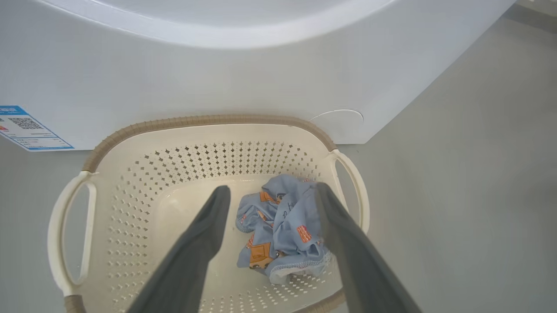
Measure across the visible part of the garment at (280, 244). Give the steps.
True span ≈ 14.3 cm
Endpoints: (268, 181), (287, 281)
Apparent span = sqrt((287 - 268)^2 + (281 - 181)^2) = 102 px
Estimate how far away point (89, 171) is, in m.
0.21
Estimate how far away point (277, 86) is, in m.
0.27
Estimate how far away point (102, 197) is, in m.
0.23
